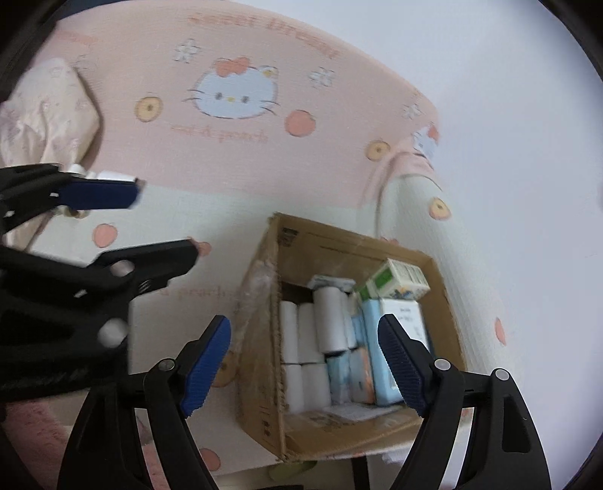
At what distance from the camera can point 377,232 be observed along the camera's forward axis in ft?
1.698

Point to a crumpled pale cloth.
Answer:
(49, 109)

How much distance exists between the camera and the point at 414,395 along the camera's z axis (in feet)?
0.230

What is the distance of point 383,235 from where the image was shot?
0.514 metres
